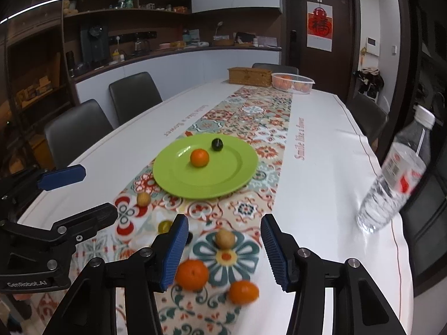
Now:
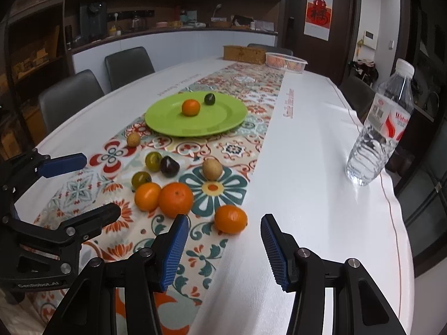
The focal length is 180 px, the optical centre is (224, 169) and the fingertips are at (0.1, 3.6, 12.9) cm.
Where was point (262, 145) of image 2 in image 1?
[274, 201]
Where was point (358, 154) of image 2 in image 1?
[370, 200]
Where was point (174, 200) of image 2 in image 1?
[191, 276]
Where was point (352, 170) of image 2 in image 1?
[363, 216]
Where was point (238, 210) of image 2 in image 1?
[251, 285]
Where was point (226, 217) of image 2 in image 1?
[240, 291]
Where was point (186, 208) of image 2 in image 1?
[202, 280]
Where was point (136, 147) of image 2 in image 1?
[147, 207]
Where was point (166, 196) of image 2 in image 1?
[183, 271]
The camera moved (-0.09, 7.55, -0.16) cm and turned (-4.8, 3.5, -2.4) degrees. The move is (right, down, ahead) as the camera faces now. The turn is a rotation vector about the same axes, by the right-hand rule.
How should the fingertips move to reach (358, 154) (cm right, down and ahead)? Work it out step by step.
Same point in image 1: (370, 200)
Lens distortion: too large to triangulate
Depth ≈ 23.3 cm
Right of the camera ≈ 21.7 cm
Down from the camera ≈ -2.5 cm
From the fingertips = (right, down, depth) - fingertips = (21.7, -2.5, 23.3) - (0.1, 3.6, 12.9) = (21.6, -6.1, 10.4) cm
Would closing now pinch that exact spot? no
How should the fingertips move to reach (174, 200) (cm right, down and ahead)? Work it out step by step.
Same point in image 1: (191, 276)
Lens distortion: too large to triangulate
Depth ≈ 18.3 cm
Right of the camera ≈ -5.3 cm
Down from the camera ≈ 3.3 cm
From the fingertips = (right, down, depth) - fingertips = (-5.3, 3.3, 18.3) - (0.1, 3.6, 12.9) = (-5.4, -0.3, 5.4) cm
Would closing now pinch that exact spot? no
